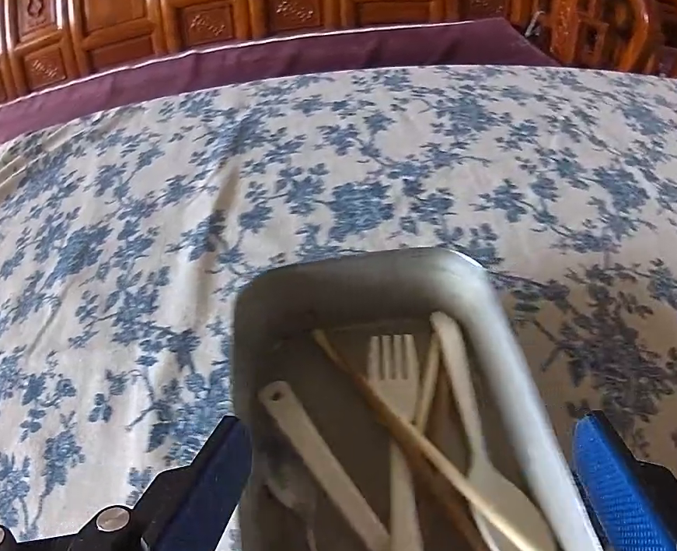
From the viewpoint, the point at column 175, row 236 is farther than the point at column 148, row 438 by approximately 11.8 cm.
From the viewpoint, the point at column 537, row 122 is farther than the point at column 599, row 194 by approximately 9.0 cm.
In camera coordinates, the point at column 260, row 183 has a depth of 38.8 cm.
The range from the camera to the point at column 205, row 180 is 39.6 cm.
Judging by eye, the point at column 228, row 195 is 37.8 cm from the camera.
The vector from the point at column 537, row 122 to the point at column 175, row 236 has a length of 36.2 cm.
